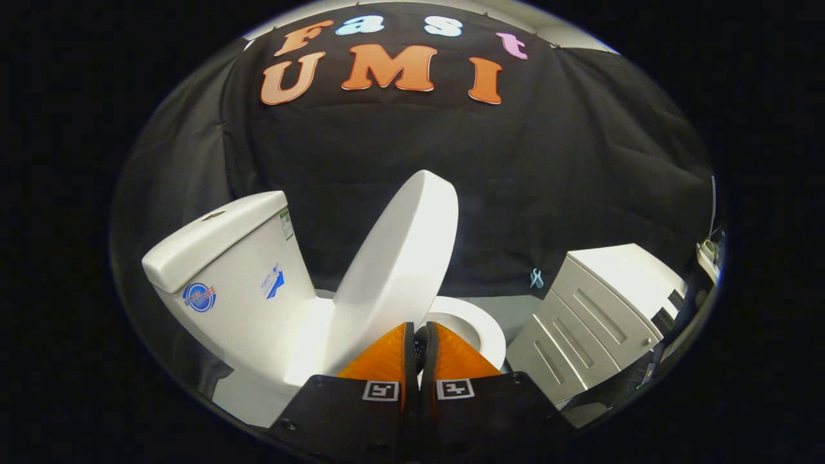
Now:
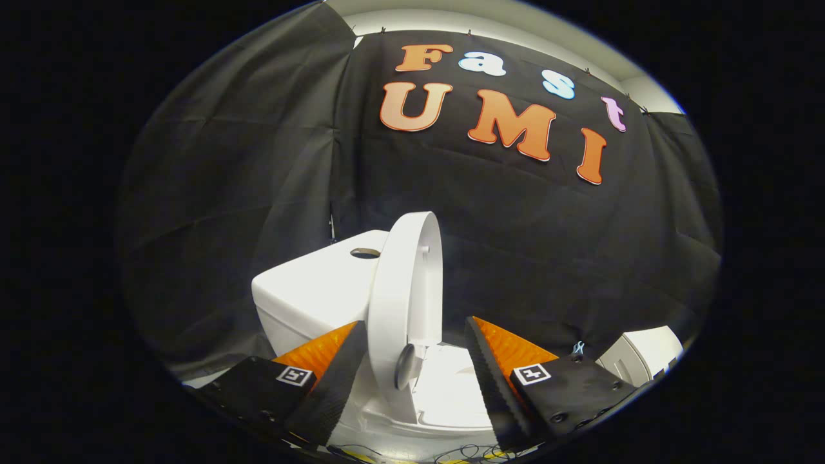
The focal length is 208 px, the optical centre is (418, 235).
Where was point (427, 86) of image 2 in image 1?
[301, 59]
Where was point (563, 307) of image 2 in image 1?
[498, 233]
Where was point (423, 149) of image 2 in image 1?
[301, 112]
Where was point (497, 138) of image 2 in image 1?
[373, 81]
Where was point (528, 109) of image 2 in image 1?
[405, 50]
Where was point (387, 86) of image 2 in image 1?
[266, 71]
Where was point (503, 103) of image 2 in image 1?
[376, 51]
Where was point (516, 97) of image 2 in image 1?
[392, 44]
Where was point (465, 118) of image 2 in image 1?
[338, 74]
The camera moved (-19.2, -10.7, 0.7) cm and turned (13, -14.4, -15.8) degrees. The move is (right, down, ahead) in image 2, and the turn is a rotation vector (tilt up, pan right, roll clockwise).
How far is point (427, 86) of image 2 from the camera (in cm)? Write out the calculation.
Match in image 1: (301, 59)
Lens distortion: too large to triangulate
Estimated depth ≈ 79.4 cm
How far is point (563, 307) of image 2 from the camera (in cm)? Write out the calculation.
Match in image 1: (498, 233)
Lens distortion: too large to triangulate
Estimated depth ≈ 95.1 cm
